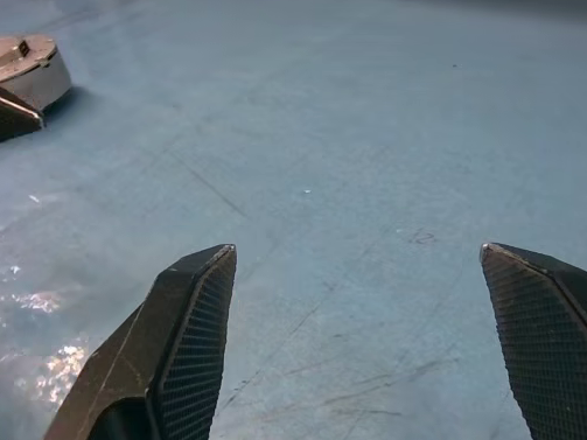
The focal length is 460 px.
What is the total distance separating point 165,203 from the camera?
24.4cm

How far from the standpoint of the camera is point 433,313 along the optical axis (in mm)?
173

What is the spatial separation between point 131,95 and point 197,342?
32.0 centimetres

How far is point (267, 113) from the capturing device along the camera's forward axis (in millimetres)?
305

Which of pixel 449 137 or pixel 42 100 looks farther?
pixel 42 100

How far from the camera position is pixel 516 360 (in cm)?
8.7

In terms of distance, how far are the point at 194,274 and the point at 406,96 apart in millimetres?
258

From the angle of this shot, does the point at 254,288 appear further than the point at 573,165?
No

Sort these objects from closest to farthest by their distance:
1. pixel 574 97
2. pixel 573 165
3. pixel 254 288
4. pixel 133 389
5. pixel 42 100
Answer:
pixel 133 389 → pixel 254 288 → pixel 573 165 → pixel 574 97 → pixel 42 100

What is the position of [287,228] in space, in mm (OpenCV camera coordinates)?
(-2, 4, 217)

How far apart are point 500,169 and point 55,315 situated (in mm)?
221

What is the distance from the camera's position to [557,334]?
0.241 feet

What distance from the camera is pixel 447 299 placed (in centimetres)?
17.7

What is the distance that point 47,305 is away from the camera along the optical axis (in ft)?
0.657

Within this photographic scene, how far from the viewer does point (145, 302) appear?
0.076 metres

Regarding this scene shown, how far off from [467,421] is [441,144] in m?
0.159

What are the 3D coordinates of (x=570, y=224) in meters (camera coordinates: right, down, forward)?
(0.123, 0.002, 0.200)

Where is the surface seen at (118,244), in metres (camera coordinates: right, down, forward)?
(-0.084, 0.012, 0.224)

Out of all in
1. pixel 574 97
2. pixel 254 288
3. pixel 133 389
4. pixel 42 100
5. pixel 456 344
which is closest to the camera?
pixel 133 389

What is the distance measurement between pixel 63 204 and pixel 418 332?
0.644 feet

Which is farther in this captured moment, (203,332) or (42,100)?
(42,100)

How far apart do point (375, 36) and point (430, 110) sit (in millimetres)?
136

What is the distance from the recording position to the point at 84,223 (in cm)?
23.8
